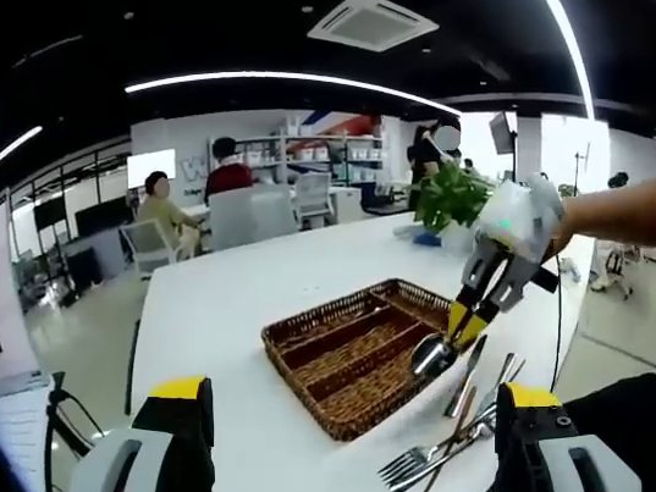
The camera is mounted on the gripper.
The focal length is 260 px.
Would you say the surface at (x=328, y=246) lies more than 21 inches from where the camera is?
Yes.

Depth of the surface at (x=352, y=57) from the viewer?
About 293 centimetres.

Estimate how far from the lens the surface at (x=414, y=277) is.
About 71 centimetres.

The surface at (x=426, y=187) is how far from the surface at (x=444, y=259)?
About 26 centimetres.

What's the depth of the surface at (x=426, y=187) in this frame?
About 86 centimetres.

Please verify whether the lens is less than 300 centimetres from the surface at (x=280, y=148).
No.

